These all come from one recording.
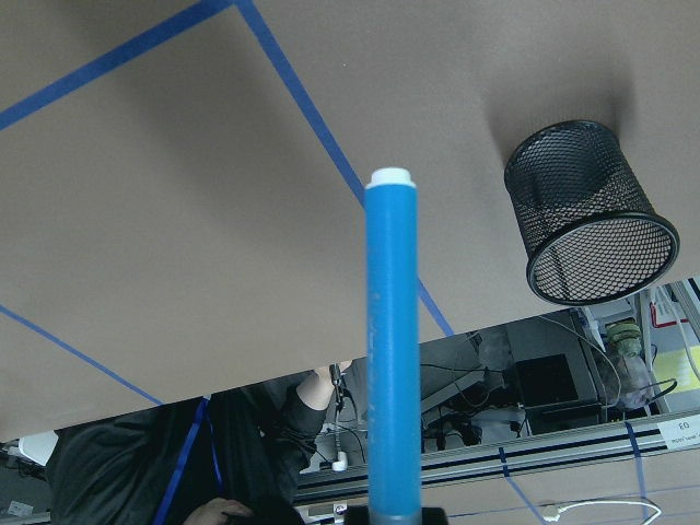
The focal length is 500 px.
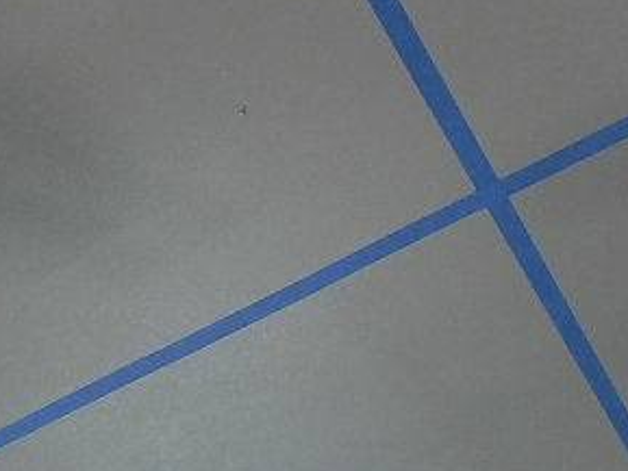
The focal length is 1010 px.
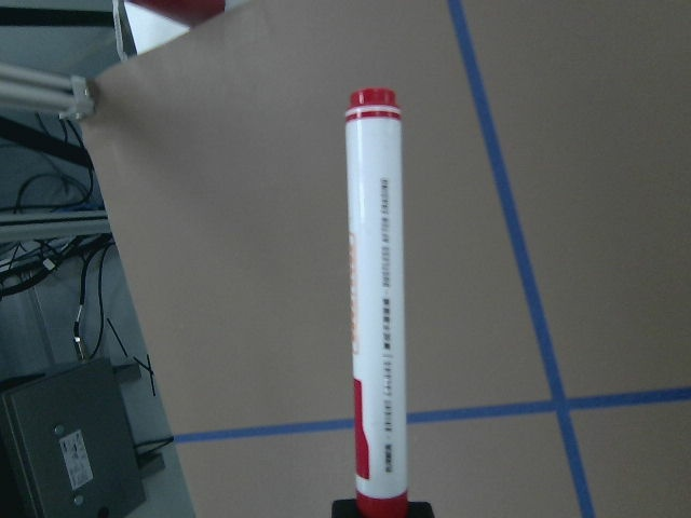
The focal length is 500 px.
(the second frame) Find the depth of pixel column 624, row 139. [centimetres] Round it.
Approx. 42 centimeters.
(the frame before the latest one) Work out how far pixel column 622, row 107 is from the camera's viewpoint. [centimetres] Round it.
Approx. 41 centimeters.
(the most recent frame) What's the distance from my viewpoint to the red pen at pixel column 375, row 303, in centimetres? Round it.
Approx. 12 centimeters.
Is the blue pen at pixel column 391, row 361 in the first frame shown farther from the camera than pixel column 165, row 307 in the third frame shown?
No.
